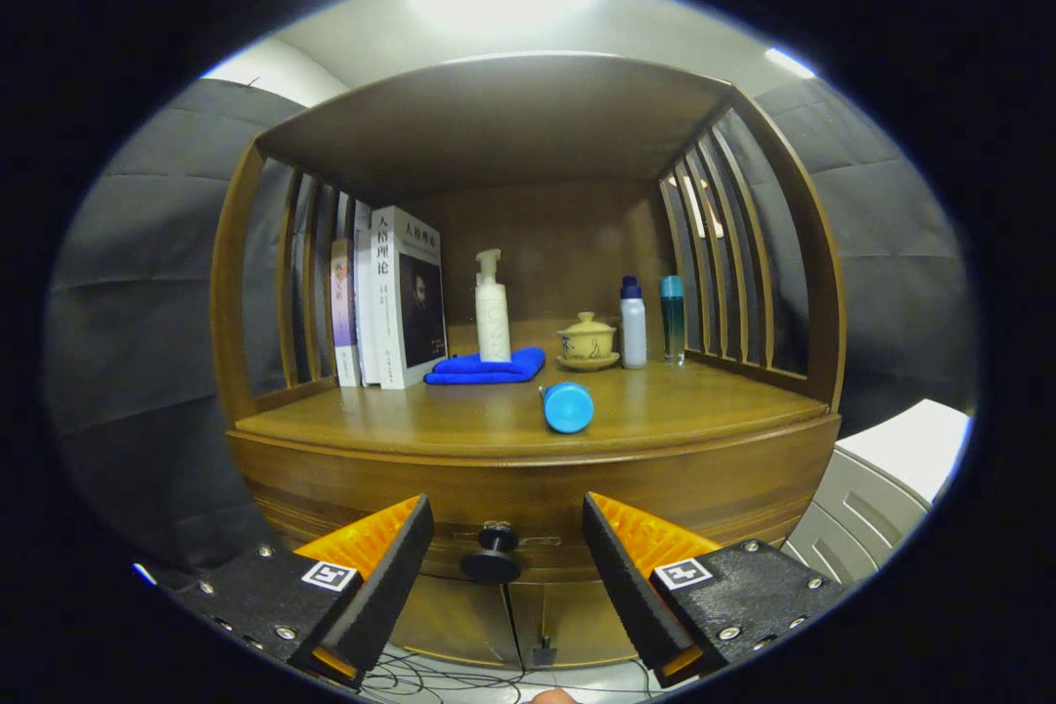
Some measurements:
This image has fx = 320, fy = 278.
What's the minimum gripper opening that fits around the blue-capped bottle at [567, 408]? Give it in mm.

approximately 32 millimetres

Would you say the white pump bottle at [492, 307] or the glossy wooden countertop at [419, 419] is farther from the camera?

the white pump bottle

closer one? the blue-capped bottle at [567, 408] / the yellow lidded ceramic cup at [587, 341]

the blue-capped bottle

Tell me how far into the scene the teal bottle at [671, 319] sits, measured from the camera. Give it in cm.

approximately 41.2 centimetres

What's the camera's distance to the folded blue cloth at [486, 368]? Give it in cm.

approximately 39.1 centimetres

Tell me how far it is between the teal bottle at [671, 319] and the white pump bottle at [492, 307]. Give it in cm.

approximately 25.6 centimetres

